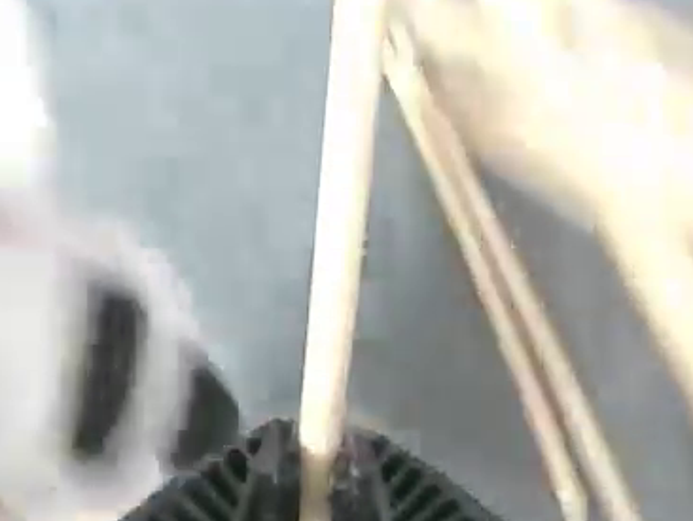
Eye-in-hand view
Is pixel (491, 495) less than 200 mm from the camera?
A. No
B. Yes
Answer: A. No
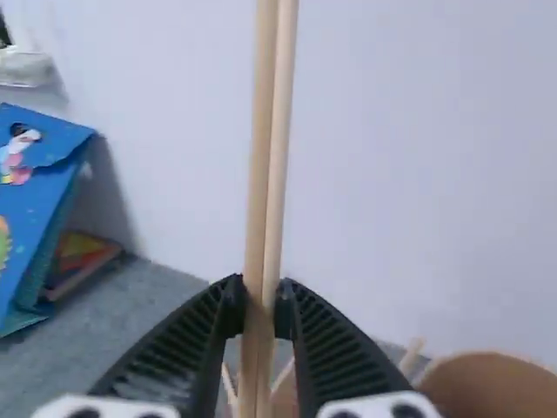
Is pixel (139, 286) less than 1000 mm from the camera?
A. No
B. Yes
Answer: B. Yes
